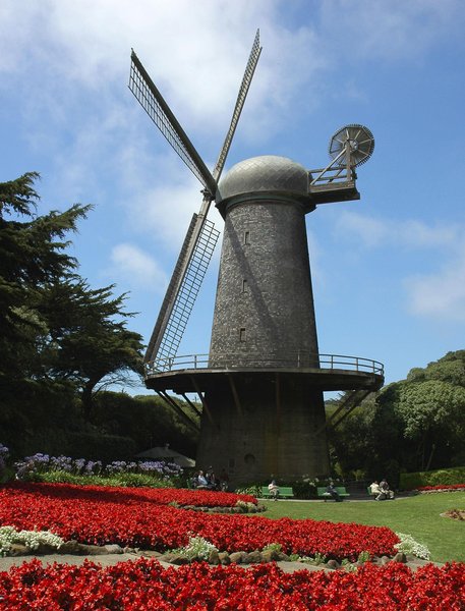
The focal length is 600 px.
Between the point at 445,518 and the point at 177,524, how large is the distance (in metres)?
9.59

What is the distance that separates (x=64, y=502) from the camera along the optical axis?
1123 cm

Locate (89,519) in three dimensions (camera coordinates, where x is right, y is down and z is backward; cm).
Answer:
(-208, 311, -874)

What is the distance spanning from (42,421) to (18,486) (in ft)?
18.2

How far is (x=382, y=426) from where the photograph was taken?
32969 millimetres

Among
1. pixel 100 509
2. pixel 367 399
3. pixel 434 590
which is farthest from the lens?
pixel 367 399

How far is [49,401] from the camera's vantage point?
15391 millimetres

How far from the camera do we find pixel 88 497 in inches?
529

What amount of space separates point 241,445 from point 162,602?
20732 mm

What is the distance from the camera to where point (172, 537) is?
850cm

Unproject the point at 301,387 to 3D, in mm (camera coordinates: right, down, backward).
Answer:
(2940, 3480, -25562)

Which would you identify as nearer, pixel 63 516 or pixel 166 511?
pixel 63 516

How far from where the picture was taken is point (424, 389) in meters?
32.3

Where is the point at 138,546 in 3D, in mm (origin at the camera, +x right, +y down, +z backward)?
(-1321, 3397, -8492)

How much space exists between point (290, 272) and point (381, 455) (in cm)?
1378

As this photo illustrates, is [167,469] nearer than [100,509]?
No

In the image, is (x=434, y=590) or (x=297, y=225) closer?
(x=434, y=590)

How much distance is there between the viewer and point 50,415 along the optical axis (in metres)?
24.4

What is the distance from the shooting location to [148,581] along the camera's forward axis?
542 cm

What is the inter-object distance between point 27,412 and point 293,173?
17.7m

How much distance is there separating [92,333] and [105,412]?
6.57 metres

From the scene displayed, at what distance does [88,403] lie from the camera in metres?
37.6

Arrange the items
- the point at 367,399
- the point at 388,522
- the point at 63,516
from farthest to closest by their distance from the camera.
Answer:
the point at 367,399
the point at 388,522
the point at 63,516
